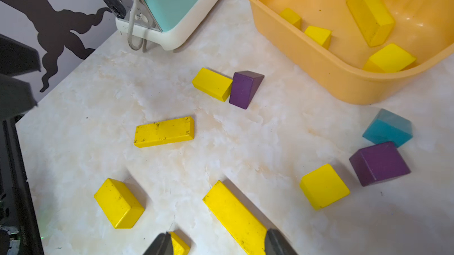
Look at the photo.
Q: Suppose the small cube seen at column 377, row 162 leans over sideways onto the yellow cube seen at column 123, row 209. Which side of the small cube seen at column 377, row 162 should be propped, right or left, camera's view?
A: Left.
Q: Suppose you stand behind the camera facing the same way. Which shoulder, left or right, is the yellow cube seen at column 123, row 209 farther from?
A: Right.
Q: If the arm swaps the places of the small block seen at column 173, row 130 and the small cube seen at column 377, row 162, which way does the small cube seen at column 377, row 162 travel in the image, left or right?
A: Left.
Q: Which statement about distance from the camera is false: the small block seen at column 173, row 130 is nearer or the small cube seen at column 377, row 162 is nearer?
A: The small block is nearer.
